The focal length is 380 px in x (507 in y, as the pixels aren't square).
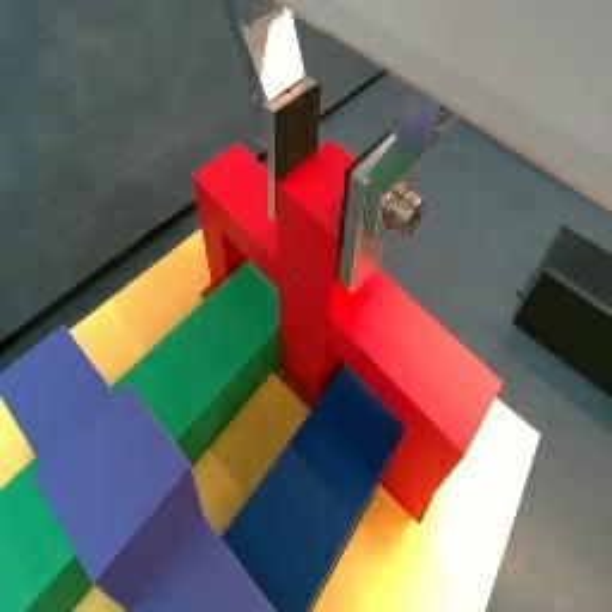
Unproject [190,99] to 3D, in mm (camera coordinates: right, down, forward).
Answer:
(-102, -147, 349)

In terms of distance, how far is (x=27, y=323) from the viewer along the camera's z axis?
0.276 meters

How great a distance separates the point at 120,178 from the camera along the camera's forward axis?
309 mm

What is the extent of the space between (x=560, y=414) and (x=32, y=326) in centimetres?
40.0

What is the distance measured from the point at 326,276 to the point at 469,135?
1.429ft

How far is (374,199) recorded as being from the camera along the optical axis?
0.109 meters

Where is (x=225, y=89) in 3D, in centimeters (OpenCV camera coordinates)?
(-7.3, -16.5, 37.4)

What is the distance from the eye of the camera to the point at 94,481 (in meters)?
0.098

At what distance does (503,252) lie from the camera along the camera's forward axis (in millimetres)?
371

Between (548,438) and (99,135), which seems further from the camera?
(99,135)

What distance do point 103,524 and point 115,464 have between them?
0.012 meters

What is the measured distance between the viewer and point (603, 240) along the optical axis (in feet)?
1.306

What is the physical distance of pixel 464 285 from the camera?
1.123ft

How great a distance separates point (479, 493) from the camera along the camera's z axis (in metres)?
0.188

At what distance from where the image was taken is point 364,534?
6.86 inches

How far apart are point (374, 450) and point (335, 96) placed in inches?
15.85

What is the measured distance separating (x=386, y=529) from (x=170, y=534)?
0.348 ft

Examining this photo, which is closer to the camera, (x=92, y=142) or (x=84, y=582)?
(x=84, y=582)

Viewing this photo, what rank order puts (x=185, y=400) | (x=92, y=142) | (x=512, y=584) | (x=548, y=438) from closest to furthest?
1. (x=185, y=400)
2. (x=512, y=584)
3. (x=548, y=438)
4. (x=92, y=142)

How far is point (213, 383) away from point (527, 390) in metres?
0.246

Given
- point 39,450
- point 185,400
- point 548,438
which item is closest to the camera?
point 39,450

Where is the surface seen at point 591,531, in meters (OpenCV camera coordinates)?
(0.187, 0.107, 0.238)

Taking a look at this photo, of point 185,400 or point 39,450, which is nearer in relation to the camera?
point 39,450
